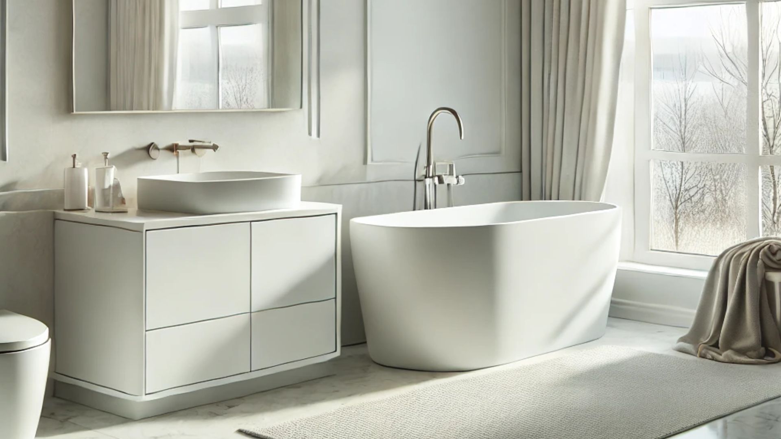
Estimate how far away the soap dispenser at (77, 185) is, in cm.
335.0
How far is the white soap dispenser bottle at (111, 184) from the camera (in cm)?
334.8
